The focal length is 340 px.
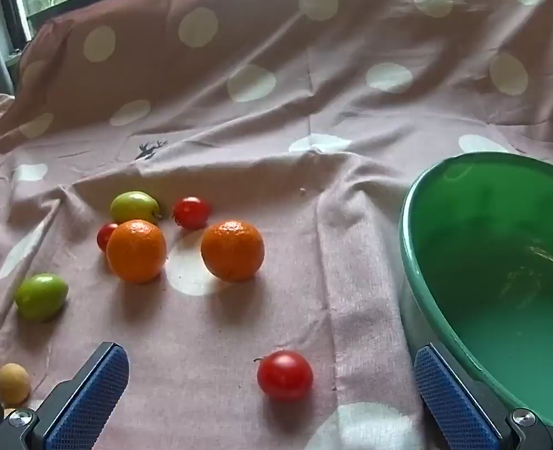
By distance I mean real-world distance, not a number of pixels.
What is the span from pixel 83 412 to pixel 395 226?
0.748 feet

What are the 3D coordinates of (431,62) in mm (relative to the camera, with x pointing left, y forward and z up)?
(-234, 441, 248)

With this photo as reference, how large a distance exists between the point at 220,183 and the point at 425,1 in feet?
1.562

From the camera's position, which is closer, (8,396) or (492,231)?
(8,396)

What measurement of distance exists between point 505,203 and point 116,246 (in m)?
0.287

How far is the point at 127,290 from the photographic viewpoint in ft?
0.783

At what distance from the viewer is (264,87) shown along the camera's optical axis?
445mm

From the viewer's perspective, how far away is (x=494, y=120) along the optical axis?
395mm

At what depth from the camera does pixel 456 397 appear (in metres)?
0.075

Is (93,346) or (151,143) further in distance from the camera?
(151,143)

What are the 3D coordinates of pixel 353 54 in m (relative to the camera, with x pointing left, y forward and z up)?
(-0.115, 0.460, 0.255)

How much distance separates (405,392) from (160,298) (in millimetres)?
173

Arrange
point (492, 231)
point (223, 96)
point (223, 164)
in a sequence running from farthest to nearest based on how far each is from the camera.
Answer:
point (223, 96), point (223, 164), point (492, 231)

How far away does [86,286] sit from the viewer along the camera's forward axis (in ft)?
0.796

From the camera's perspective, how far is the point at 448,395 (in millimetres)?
80

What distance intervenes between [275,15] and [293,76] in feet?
0.426

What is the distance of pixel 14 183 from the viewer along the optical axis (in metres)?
0.359

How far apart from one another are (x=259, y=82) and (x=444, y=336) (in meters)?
0.426

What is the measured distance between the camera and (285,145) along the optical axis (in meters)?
0.367

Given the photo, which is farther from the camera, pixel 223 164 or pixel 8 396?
pixel 223 164

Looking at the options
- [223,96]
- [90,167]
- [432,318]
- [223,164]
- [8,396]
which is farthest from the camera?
[223,96]

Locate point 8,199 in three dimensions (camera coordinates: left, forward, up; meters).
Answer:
(0.344, 0.343, 0.038)

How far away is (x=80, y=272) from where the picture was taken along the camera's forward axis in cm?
25.5
